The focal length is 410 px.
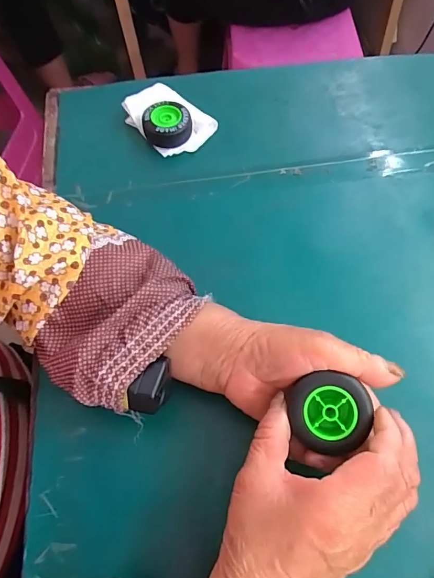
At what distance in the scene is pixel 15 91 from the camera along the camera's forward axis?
1027 mm

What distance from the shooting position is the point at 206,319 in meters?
0.277

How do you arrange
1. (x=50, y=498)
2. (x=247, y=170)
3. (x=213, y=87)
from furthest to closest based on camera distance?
(x=213, y=87) → (x=247, y=170) → (x=50, y=498)

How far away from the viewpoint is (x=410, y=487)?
0.701 feet

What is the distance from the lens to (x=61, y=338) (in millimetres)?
285

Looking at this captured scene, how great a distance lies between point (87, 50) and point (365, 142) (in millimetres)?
1425

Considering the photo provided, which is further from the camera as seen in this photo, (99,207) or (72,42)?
(72,42)

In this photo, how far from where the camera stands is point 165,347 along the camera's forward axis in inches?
10.48

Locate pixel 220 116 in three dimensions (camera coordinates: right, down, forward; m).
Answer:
(0.006, -0.187, 0.441)

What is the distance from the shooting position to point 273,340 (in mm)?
255

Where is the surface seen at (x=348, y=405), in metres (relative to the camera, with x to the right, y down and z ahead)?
(0.079, 0.069, 0.238)

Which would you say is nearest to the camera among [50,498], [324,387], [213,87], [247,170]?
[324,387]

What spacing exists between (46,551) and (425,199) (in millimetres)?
425

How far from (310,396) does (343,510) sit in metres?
0.063

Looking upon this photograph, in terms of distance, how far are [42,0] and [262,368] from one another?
5.312ft

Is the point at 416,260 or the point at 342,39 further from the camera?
the point at 342,39

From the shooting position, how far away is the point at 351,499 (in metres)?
0.196

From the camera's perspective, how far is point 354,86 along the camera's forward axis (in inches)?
18.38

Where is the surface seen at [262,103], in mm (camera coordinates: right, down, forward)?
(53, -207, 453)

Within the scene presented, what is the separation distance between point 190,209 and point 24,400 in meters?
0.222

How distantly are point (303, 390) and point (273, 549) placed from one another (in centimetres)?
8.4

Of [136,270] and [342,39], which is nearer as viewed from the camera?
[136,270]

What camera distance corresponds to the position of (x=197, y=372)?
28.2 centimetres
